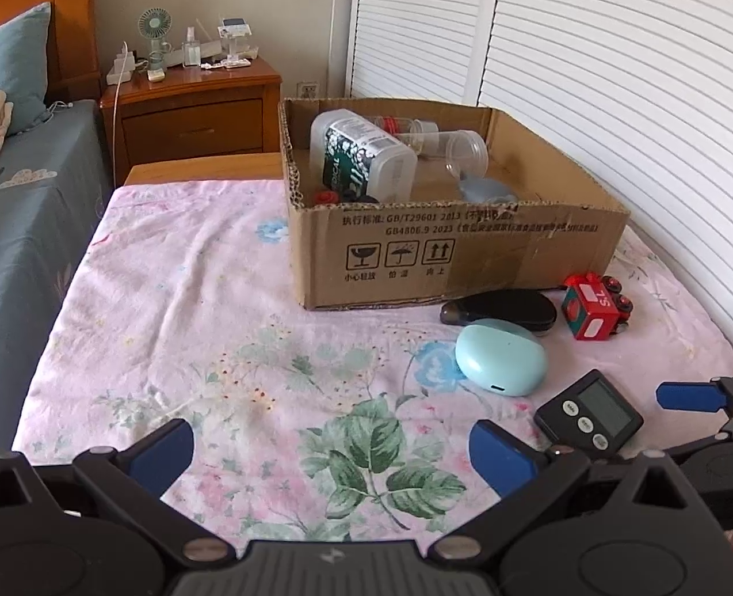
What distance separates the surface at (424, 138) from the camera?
About 16.8 inches.
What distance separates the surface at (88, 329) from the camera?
About 9.6 inches.
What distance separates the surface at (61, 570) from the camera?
About 1.6 inches.
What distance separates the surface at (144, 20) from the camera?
About 36.1 inches.
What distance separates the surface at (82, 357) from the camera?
About 8.9 inches.
